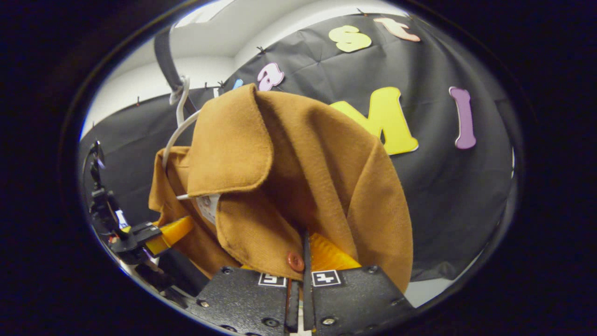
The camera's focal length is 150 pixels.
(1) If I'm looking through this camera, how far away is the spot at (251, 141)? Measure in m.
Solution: 0.081 meters or so.
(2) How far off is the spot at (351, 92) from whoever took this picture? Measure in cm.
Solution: Depth: 51.8 centimeters.
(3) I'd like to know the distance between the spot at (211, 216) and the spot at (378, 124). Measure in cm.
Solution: Close to 59.0 centimeters.
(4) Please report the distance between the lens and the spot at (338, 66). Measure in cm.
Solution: It's 51.6 centimeters away.
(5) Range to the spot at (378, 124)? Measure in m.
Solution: I'd estimate 0.483 meters.
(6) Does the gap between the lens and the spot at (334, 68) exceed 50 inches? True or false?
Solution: false
